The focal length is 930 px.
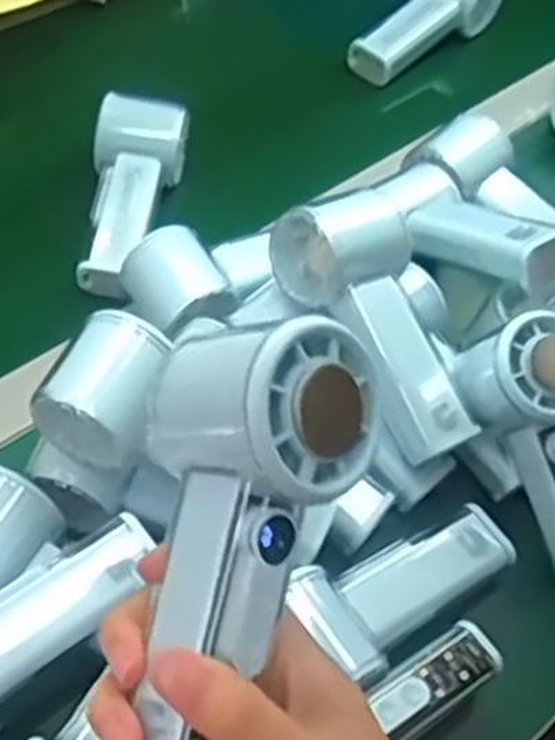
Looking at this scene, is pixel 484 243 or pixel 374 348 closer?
pixel 374 348

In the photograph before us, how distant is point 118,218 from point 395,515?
0.27 m

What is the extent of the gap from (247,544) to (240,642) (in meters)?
0.03

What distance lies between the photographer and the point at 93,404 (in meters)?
0.41

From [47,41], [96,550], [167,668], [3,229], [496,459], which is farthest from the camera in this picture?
[3,229]

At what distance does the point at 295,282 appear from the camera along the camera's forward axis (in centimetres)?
52.3

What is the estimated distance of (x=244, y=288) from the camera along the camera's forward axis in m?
0.56

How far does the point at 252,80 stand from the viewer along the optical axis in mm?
1149

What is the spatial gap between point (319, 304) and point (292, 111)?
71.1cm

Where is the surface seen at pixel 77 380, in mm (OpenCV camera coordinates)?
(-93, 5, 424)

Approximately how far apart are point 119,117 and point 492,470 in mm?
344

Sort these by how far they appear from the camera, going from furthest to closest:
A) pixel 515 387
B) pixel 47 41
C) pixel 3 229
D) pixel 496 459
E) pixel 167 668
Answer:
1. pixel 3 229
2. pixel 47 41
3. pixel 496 459
4. pixel 515 387
5. pixel 167 668

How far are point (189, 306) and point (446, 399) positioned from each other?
155 mm

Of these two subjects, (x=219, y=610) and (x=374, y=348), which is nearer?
(x=219, y=610)

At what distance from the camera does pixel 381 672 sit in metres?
0.43

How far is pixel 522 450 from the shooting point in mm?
503

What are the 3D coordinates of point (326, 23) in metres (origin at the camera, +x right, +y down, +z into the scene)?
(0.056, -0.402, 1.097)

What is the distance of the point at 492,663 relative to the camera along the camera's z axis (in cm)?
44.7

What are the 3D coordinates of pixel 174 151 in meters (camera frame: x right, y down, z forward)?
(-0.071, -0.150, 0.638)

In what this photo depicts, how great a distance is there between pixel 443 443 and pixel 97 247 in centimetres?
25.8

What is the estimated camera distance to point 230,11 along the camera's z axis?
107.3 centimetres

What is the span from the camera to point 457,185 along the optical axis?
631 millimetres
